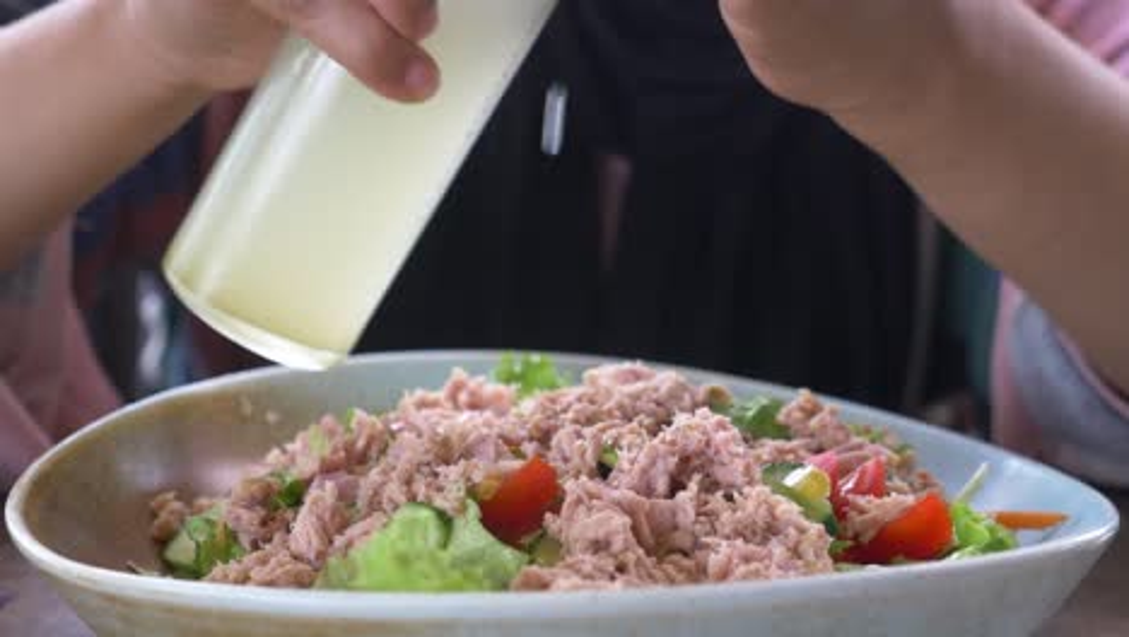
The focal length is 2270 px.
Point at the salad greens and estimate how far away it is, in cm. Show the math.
Pixel: (425, 556)
Opposite edges: (326, 563), (524, 553)
Size in the image = sqrt((524 - 326)^2 + (563 - 553)^2) = 198 px
Actual size: about 4.4 cm
Distance from the camera = focal length * actual size / size in the image = 2270 * 4.4 / 198 = 50.4 cm
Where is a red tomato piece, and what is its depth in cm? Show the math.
Pixel: (913, 534)
Opposite edges: (860, 560), (949, 515)
Size in the image = sqrt((949 - 860)^2 + (560 - 515)^2) = 100 px
Actual size: about 2.5 cm
Distance from the camera = focal length * actual size / size in the image = 2270 * 2.5 / 100 = 56.8 cm
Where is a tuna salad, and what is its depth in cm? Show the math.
Pixel: (570, 493)
Opposite edges: (158, 507), (997, 522)
Size in the image = sqrt((997 - 158)^2 + (522 - 507)^2) = 839 px
Actual size: about 20.6 cm
Distance from the camera = focal length * actual size / size in the image = 2270 * 20.6 / 839 = 55.7 cm
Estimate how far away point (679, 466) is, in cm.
55.1
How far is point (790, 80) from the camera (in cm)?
59.8
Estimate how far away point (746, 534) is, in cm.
52.7
